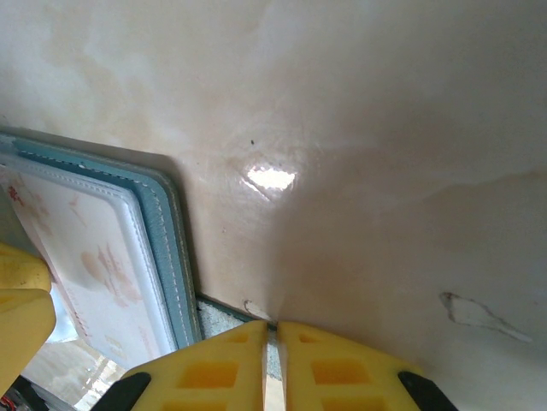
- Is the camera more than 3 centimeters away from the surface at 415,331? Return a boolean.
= true
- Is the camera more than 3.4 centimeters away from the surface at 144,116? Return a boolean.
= true
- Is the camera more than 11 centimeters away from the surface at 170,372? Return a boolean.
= false
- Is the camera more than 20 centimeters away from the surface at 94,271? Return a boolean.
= false
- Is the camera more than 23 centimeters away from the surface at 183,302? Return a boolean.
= false
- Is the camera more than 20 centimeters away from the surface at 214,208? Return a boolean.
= false
